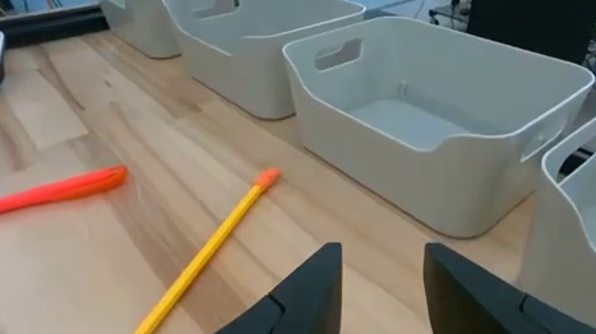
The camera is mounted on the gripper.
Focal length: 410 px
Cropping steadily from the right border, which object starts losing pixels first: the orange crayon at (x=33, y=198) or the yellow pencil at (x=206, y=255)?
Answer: the yellow pencil
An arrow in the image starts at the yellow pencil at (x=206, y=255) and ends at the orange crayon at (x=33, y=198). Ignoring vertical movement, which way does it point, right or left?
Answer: left
